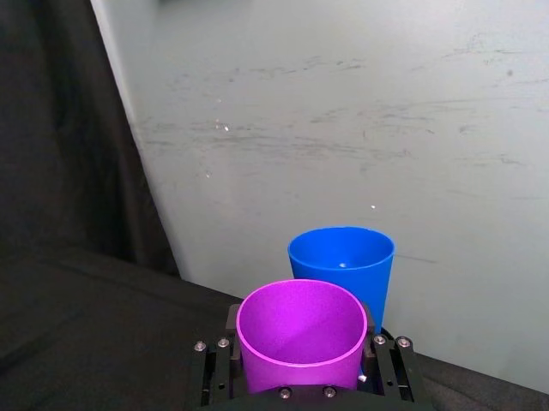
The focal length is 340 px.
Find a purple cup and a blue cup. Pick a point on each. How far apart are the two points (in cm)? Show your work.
Purple cup: pixel (300, 327), depth ~ 16.4 cm
Blue cup: pixel (352, 257), depth ~ 23.1 cm
Difference across the image ~ 4.7 cm
Depth difference = 23.1 - 16.4 = 6.7 cm
Distance = sqrt(difference across the image**2 + depth difference**2) = sqrt(4.7**2 + 6.7**2) = 8.2 cm
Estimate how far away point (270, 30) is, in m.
0.588
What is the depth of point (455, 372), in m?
0.315
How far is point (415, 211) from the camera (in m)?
0.561
